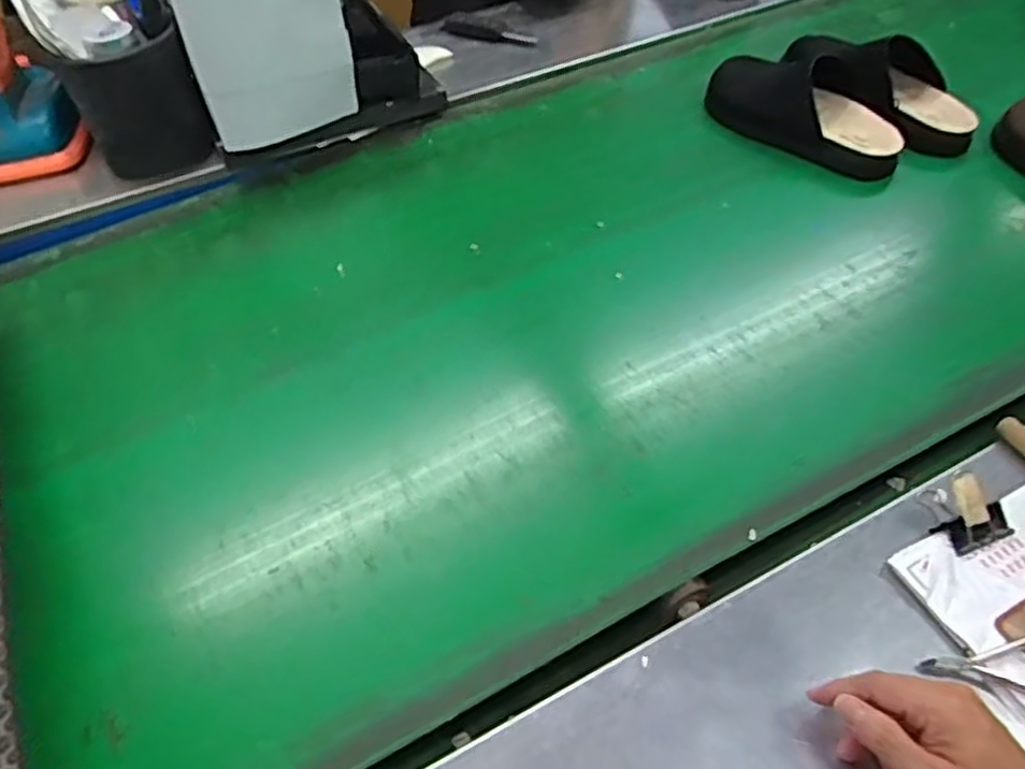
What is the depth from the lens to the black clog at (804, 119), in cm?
94.3
